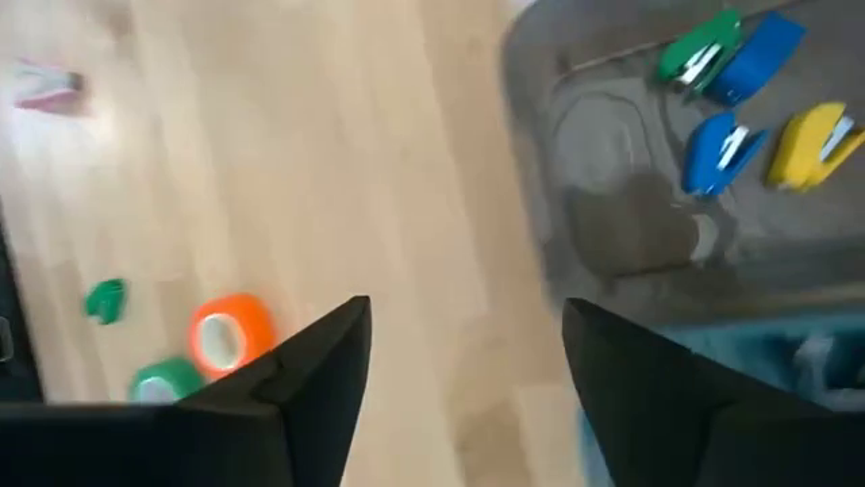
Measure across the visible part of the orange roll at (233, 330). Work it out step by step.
True size ≈ 6.5 cm
Edges: (192, 351), (268, 313)
Apparent size = √((268 - 192)² + (351 - 313)²) = 85 px
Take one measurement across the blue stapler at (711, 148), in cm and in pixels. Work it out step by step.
True size ≈ 2.8 cm
Edges: (694, 133), (738, 173)
Apparent size = √((738 - 694)² + (173 - 133)²) = 59 px
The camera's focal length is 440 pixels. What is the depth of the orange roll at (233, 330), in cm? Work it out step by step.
Depth = focal length × true size / apparent size = 440 × 6.5 / 85 = 33.6 cm
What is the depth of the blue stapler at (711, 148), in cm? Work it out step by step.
Depth = focal length × true size / apparent size = 440 × 2.8 / 59 = 20.9 cm
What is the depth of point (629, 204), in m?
0.24
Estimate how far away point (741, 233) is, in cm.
22.8
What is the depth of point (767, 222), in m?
0.22
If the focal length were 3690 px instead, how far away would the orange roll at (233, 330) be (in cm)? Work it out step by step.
Depth = focal length × true size / apparent size = 3690 × 6.5 / 85 = 282.2 cm
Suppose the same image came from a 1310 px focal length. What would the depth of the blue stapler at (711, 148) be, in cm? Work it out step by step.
Depth = focal length × true size / apparent size = 1310 × 2.8 / 59 = 62.2 cm
